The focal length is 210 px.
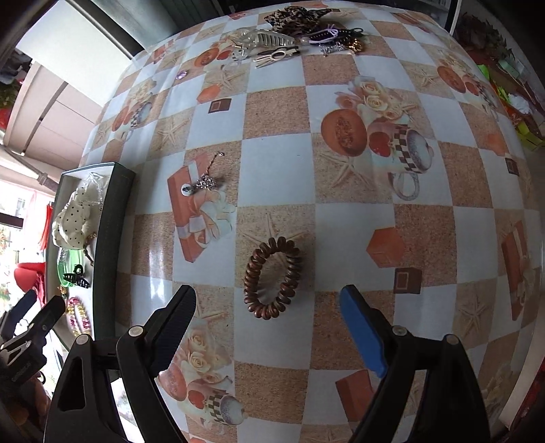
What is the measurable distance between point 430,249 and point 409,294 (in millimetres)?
40

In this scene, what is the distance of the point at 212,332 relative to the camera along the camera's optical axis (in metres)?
0.164

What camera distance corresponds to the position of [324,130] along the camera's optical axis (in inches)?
6.55

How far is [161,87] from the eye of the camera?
0.790 ft

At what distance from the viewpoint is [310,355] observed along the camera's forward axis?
0.467 feet

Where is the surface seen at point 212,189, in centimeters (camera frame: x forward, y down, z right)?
(18.3, -3.9, -5.0)

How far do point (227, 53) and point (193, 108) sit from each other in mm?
116

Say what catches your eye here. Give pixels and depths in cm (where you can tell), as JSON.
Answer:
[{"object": "brown coiled spiral hair tie", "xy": [272, 278]}, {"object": "leopard-print scrunchie", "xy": [296, 17]}, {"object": "checkered fruit-and-starfish tablecloth", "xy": [279, 115], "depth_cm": 17.9}, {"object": "pearl bead", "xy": [202, 182], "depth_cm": 18.6}]

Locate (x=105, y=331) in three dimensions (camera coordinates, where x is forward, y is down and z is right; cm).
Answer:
(17.7, 12.0, -19.7)

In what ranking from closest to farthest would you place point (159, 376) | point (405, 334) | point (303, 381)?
point (405, 334)
point (303, 381)
point (159, 376)

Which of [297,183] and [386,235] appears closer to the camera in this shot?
[386,235]

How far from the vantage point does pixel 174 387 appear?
165mm

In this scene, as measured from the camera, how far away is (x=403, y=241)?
0.138 metres

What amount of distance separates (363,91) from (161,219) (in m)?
0.247

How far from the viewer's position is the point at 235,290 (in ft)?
0.541

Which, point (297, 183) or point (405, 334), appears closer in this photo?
point (405, 334)

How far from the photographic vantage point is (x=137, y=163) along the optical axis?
8.60 inches

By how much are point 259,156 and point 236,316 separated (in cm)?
13.8
